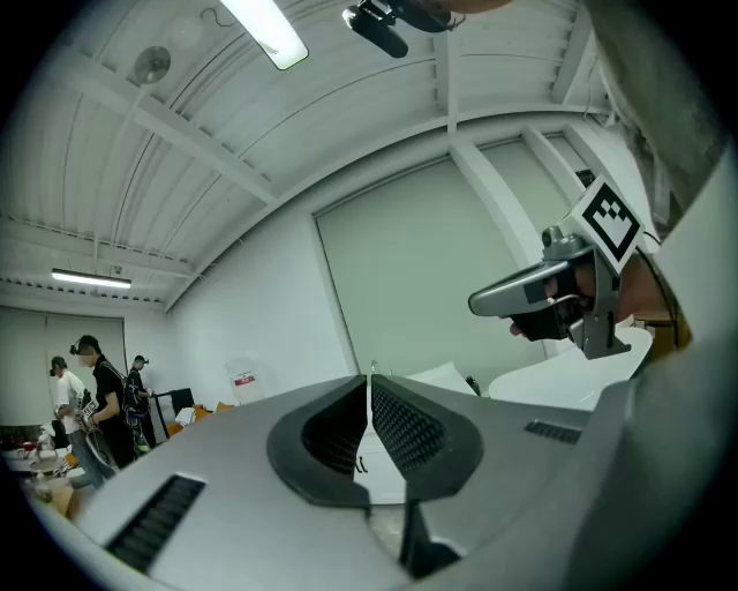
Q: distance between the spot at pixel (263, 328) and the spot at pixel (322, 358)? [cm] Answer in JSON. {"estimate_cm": 76.4}
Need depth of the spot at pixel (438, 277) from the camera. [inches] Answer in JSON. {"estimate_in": 53.7}
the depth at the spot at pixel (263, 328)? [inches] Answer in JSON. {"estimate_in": 64.7}
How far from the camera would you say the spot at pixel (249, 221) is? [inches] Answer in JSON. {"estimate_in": 65.0}
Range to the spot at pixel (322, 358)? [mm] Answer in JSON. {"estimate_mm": 1404}
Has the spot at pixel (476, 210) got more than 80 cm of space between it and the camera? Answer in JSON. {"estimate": true}
